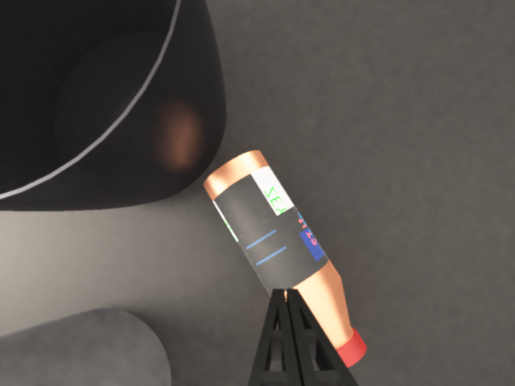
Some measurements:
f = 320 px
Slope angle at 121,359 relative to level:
86°
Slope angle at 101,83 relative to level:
0°
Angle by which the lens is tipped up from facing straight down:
7°
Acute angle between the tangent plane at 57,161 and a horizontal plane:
81°
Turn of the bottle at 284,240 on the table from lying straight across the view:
58°
